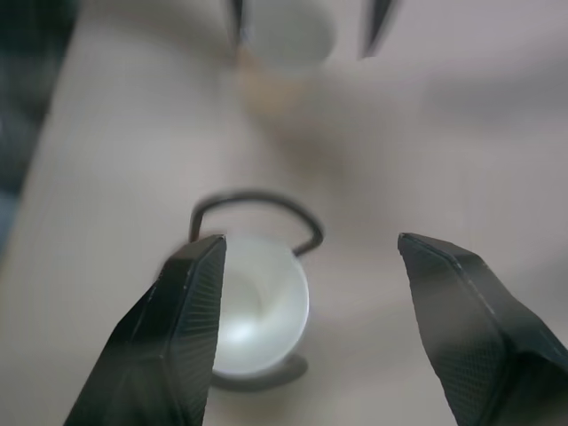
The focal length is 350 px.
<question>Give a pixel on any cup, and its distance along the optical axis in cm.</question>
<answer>(263, 306), 25 cm</answer>
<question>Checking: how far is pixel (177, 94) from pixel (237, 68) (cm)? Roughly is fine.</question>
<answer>6</answer>
